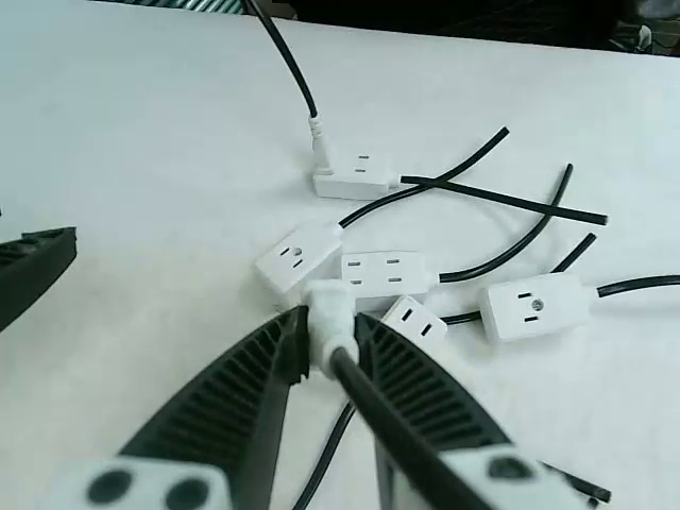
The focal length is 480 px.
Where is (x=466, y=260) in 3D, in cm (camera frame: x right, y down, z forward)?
(7.9, 0.8, 28.7)

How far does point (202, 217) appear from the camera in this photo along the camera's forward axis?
1.095 ft

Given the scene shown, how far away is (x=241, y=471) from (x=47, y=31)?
0.57 metres

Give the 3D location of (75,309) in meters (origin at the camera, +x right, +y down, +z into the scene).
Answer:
(-0.164, 0.039, 0.309)

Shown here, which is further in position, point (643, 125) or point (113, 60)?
point (113, 60)

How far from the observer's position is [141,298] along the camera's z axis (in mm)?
306

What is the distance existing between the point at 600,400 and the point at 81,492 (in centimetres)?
23.9

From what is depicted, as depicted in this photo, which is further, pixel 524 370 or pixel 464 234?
pixel 464 234

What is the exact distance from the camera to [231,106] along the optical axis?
0.39 metres

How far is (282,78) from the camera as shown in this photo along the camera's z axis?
1.324ft

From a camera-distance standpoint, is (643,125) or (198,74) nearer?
(643,125)

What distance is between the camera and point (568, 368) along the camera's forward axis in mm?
246

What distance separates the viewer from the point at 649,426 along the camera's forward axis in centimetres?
22.7

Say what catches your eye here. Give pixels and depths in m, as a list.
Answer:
- loose plug (325, 302): 0.133 m

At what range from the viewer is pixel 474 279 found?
0.28m

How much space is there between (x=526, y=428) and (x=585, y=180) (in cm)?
16.3

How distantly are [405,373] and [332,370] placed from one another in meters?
0.02

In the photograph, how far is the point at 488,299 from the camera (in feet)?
0.81
